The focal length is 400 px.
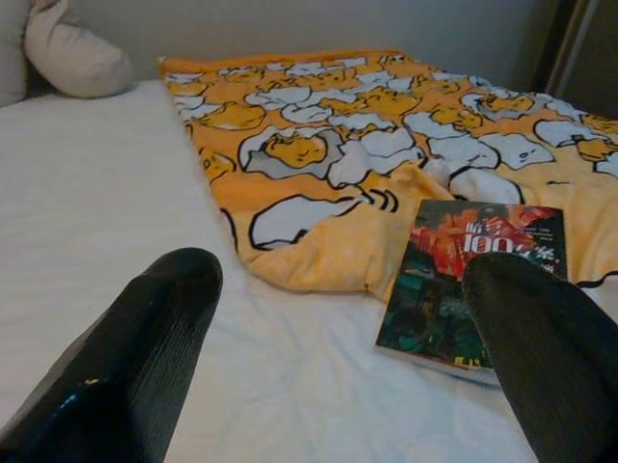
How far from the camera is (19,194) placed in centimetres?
53.1

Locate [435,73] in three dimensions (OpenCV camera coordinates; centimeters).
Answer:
(31.9, -41.7, 102.9)

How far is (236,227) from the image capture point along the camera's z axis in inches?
17.61

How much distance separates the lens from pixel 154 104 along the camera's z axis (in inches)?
33.20

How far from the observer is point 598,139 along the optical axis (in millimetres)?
663

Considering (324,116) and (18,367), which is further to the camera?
(324,116)

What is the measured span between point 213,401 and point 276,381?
0.048 m

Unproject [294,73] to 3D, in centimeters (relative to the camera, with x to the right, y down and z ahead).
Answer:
(-4.9, -41.0, 101.5)

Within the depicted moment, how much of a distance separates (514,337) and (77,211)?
54.3 centimetres

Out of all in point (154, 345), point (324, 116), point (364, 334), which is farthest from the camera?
point (324, 116)

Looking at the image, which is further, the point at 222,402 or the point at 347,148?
the point at 347,148

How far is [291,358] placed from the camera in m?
0.315

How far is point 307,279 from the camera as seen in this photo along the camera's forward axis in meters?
0.368

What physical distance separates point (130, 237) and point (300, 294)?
0.722ft

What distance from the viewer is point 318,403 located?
284 mm

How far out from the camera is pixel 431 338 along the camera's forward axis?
316 mm

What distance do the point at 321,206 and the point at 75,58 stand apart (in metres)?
0.725

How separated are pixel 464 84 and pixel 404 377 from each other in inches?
33.46

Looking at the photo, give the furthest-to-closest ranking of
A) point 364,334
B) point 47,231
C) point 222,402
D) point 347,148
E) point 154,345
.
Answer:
point 347,148
point 47,231
point 364,334
point 222,402
point 154,345

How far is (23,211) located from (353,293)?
437 millimetres

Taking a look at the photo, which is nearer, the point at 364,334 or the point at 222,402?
the point at 222,402

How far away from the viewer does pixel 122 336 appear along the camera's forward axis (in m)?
0.062

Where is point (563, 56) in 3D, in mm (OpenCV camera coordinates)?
(883, -622, 1380)
